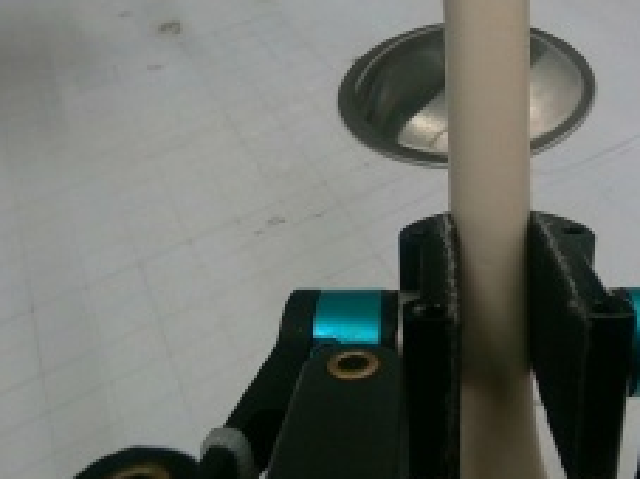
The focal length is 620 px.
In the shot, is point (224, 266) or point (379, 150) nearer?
point (224, 266)

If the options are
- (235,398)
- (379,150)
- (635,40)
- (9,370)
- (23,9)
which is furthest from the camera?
(23,9)

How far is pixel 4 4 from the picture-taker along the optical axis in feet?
1.827

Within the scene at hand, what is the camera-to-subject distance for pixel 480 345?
0.096m

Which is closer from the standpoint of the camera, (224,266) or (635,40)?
(224,266)

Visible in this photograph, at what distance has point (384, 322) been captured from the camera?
7.9 centimetres

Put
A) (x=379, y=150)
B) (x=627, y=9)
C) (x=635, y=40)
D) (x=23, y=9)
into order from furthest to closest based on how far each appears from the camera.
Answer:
(x=23, y=9) → (x=627, y=9) → (x=635, y=40) → (x=379, y=150)

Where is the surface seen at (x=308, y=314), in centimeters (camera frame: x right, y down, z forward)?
(-0.1, 1.0, 8.2)

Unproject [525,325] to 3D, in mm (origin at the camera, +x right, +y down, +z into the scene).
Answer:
(33, 14, 96)

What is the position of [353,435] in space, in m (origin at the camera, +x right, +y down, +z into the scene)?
(0.003, 0.018, 0.056)

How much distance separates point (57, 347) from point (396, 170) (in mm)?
170

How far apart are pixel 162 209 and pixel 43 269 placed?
2.33 inches

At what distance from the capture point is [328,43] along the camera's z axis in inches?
16.34

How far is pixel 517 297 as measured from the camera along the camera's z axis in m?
0.095

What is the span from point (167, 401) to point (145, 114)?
0.207 metres

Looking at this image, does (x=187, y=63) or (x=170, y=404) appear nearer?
(x=170, y=404)

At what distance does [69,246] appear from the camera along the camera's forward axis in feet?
1.052

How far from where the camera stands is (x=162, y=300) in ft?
0.926

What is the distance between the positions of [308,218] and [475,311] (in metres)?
0.207

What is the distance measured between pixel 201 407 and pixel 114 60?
29.8 centimetres

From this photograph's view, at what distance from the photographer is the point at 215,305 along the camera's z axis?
27.4 cm

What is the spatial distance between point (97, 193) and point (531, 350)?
0.976 ft

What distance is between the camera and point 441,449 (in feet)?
0.243
